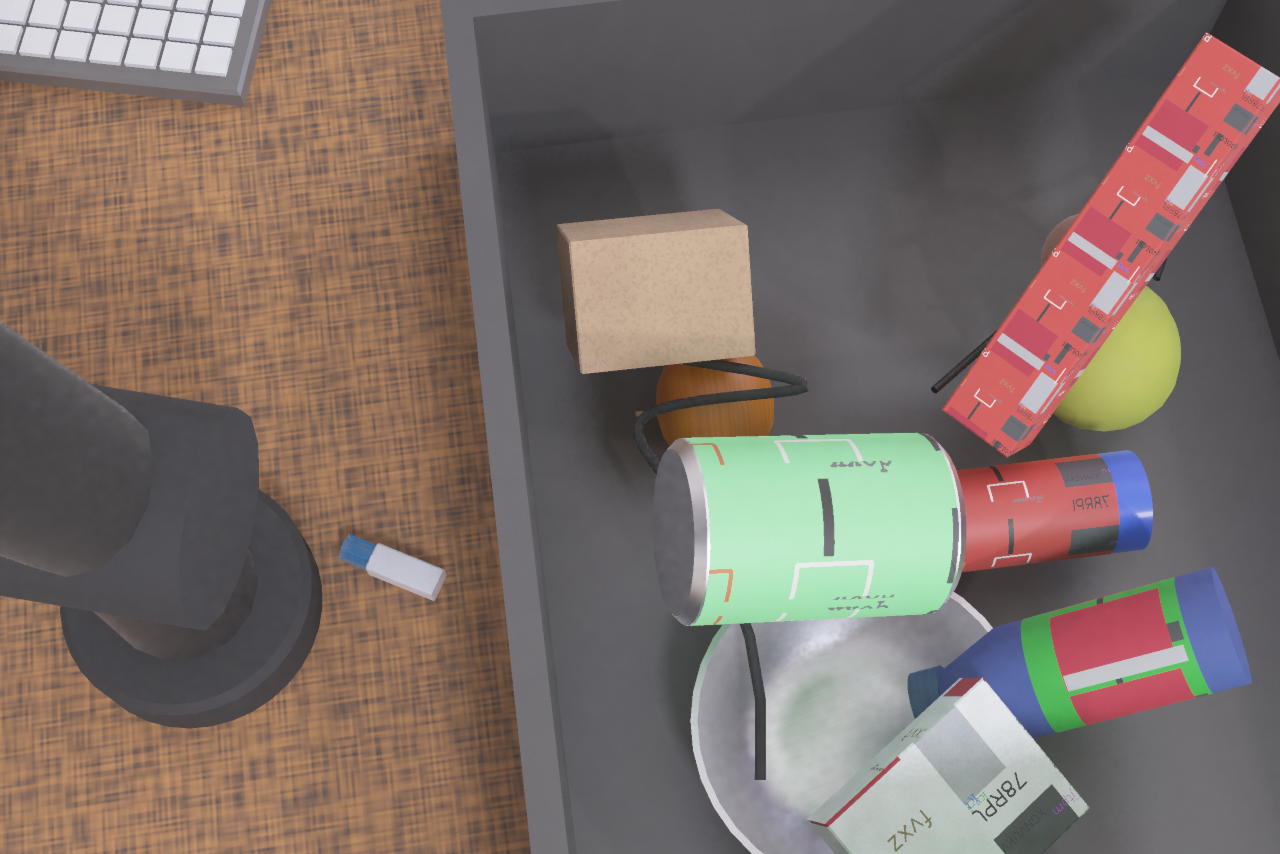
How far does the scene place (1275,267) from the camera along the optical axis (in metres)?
0.815

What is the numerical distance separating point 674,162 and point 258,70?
0.757ft

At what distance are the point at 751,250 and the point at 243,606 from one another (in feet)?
1.013

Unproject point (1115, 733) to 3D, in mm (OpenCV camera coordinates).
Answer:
(215, 139, 754)

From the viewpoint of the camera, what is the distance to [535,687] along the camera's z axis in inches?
25.41

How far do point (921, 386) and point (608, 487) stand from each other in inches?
6.39

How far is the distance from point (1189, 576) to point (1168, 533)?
0.125m

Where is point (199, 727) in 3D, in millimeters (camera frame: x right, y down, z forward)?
(-200, 136, 757)

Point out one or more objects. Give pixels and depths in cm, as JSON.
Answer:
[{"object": "bottle", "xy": [1104, 656], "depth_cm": 66.5}, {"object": "box", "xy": [1115, 244], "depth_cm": 67.4}]

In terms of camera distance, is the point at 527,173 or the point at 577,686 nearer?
the point at 577,686

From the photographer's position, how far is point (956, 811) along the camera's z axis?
660mm

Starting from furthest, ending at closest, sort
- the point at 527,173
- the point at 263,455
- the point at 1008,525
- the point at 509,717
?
the point at 527,173, the point at 263,455, the point at 509,717, the point at 1008,525

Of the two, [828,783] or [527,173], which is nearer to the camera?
[828,783]

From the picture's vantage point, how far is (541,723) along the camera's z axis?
2.100ft

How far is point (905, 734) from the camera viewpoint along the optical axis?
0.679m

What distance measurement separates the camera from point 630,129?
34.19 inches

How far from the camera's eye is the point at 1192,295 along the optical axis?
837 mm

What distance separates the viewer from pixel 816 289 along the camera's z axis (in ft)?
2.756
